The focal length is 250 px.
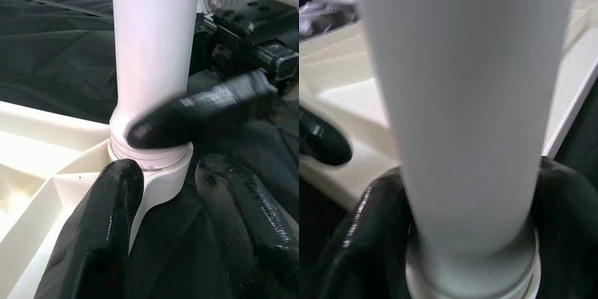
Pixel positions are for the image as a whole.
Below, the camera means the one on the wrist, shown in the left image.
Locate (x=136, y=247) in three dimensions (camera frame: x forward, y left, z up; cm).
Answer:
(16.4, 0.9, -6.4)

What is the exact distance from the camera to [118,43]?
0.116 meters

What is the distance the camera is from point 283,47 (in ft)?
0.389

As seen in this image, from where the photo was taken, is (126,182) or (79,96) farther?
(79,96)

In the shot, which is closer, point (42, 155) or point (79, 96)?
point (42, 155)

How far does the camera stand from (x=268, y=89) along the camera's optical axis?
112 mm

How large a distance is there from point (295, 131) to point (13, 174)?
25.5 cm

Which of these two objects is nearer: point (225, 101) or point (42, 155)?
point (225, 101)

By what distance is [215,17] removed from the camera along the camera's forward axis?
0.142m

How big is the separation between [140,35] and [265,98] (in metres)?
0.062

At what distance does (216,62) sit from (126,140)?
0.234 feet

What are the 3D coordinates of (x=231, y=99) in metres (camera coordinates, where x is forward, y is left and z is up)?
(0.111, -0.036, 0.022)

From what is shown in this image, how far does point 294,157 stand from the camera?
0.767 feet

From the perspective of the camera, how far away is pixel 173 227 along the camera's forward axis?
17.6 cm

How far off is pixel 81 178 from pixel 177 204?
0.080 metres

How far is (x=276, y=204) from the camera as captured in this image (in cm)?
6.7

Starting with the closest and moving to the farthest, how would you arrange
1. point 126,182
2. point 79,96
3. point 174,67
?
point 126,182, point 174,67, point 79,96

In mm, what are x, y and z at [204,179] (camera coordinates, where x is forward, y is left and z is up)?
(91, -20, -11)

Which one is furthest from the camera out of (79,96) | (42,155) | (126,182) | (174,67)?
(79,96)

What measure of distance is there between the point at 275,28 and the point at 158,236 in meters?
0.138

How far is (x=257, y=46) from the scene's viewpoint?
12.0 cm

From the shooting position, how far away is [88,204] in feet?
0.225

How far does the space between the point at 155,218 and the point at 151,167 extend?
52 millimetres
